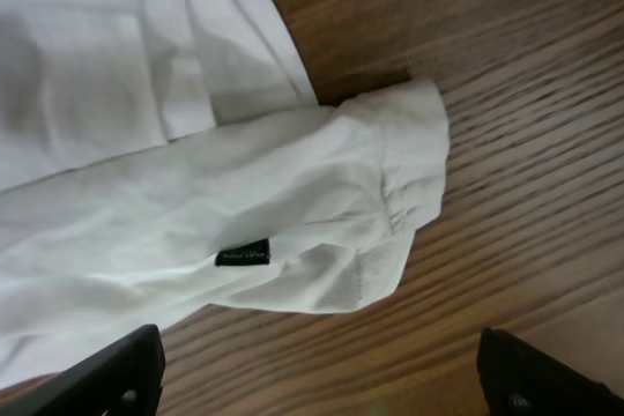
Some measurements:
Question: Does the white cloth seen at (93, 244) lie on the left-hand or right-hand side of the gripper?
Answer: left

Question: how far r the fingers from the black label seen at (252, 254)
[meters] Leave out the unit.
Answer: 0.039

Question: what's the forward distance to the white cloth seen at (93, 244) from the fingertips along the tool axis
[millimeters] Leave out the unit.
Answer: 20

